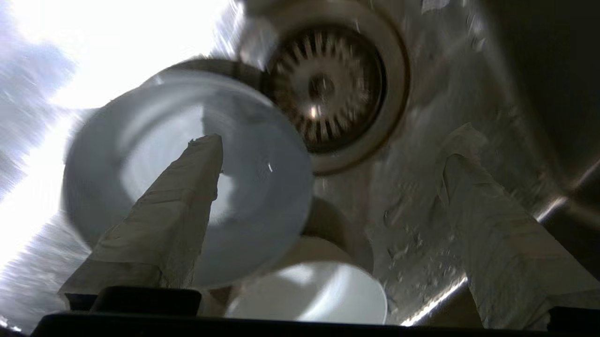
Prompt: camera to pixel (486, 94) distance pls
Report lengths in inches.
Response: Roughly 8.6 inches from the viewpoint.

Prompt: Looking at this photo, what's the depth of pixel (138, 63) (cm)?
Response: 16.7 centimeters or so.

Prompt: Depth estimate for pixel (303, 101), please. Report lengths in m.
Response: Estimated at 0.197 meters.

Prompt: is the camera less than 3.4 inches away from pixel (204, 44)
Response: No

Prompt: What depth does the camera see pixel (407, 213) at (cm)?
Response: 24.7 centimeters, roughly.

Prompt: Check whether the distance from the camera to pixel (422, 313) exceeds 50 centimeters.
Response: No

